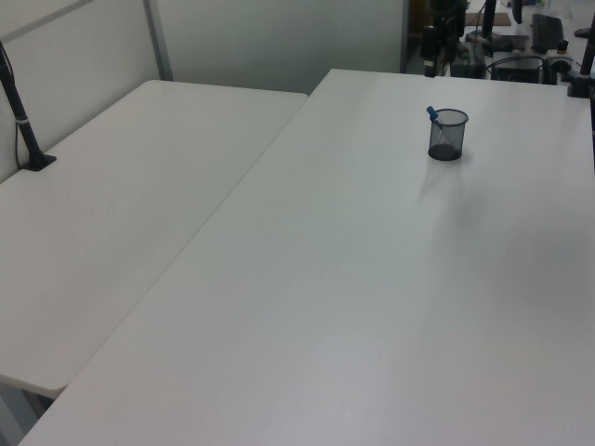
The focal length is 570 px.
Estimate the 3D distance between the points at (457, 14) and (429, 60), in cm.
9.5
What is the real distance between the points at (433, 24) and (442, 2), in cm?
4.4
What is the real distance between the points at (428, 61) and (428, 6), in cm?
10.2
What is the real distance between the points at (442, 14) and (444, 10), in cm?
0.7
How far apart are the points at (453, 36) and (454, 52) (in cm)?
3.9
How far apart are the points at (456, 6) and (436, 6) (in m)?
0.037
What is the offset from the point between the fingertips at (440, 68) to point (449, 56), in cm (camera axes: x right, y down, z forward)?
2.4, -3.1, 2.1
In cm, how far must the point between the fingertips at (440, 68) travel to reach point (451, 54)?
4.6
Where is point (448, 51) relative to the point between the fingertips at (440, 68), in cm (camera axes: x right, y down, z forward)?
2.1, -3.9, 1.7
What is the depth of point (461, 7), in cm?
105.2
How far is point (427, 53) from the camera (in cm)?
107.8
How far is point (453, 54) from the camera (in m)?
1.168
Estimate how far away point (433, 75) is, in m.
1.116
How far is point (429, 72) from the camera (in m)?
1.112
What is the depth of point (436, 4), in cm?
105.3
